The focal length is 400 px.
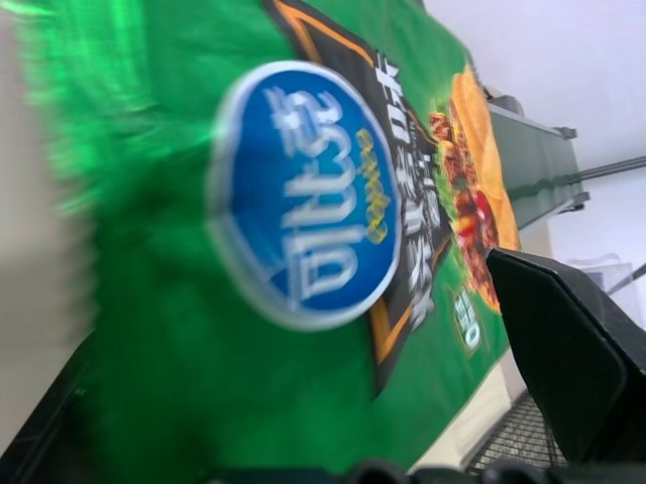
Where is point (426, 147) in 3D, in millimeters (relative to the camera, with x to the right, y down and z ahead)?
(38, -34, 144)

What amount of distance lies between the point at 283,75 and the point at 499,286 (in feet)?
0.23

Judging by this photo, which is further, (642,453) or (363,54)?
(363,54)

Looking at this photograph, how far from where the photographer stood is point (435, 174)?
0.15 meters

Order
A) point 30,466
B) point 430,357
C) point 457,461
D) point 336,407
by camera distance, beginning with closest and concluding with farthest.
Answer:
point 30,466
point 336,407
point 430,357
point 457,461

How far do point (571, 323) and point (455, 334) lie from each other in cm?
6.7

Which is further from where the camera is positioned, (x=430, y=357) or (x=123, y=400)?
(x=430, y=357)

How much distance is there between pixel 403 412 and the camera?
106mm

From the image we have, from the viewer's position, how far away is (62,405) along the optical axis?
0.214 feet

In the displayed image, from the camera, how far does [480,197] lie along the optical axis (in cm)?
17.5

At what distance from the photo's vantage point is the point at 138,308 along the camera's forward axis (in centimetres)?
7.1

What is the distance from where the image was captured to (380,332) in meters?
0.10

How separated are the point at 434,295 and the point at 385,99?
63 millimetres

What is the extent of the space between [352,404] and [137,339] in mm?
48

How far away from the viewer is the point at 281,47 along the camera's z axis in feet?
0.26

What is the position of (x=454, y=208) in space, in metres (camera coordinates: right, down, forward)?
(0.051, -0.013, 0.153)

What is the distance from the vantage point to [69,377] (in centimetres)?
6.8

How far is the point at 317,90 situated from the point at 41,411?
0.08 metres

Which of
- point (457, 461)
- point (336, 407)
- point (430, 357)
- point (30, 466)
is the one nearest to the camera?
point (30, 466)

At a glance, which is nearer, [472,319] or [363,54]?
[363,54]

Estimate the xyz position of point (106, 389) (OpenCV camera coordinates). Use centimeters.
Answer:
(-3.7, 2.5, 6.8)

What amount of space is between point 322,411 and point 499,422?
0.36 meters

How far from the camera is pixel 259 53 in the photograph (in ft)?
0.24
